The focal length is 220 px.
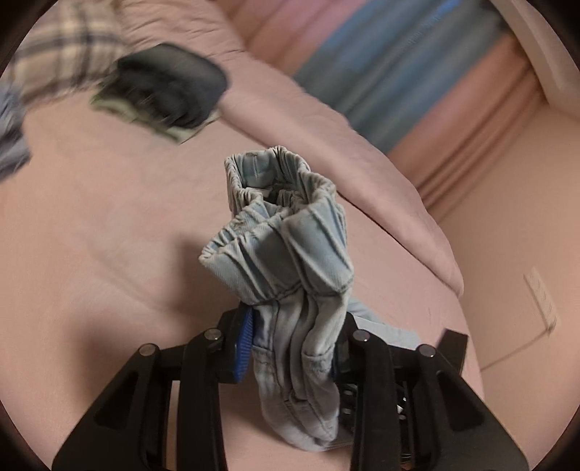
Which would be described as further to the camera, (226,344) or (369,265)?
(369,265)

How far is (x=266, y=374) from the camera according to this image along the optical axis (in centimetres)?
8.7

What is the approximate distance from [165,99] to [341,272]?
0.397 metres

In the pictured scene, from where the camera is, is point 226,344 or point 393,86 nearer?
point 226,344

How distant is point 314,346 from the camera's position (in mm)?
77

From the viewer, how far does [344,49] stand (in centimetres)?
94.3

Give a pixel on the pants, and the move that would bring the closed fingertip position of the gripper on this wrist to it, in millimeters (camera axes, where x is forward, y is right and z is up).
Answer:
(286, 275), offset (-40, -2, 19)

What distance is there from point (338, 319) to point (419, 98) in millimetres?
1562

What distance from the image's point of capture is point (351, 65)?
100.4 cm

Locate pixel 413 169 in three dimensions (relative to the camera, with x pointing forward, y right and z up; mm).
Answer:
(1380, 880, 484)

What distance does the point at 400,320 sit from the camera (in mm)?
408

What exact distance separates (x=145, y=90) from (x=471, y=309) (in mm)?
1697

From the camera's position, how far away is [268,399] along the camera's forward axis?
8.7 centimetres

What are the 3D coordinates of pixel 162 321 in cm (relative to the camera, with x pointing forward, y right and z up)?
(16.5, -11.4, -7.6)

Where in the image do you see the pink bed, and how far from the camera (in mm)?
[109,236], 175 mm

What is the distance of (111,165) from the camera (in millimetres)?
224

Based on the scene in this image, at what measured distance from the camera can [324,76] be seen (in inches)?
42.13

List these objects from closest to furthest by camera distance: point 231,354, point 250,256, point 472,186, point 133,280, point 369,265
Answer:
point 231,354 < point 250,256 < point 133,280 < point 369,265 < point 472,186

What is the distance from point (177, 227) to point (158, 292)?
9.0 centimetres
